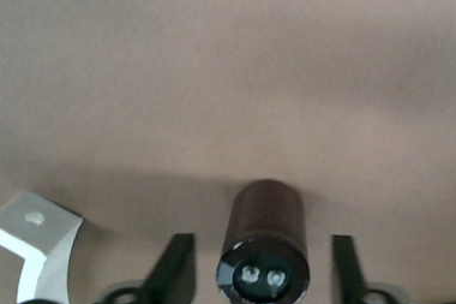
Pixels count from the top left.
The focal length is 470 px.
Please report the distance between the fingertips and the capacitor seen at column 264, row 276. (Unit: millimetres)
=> Around 19 millimetres, I'd say.
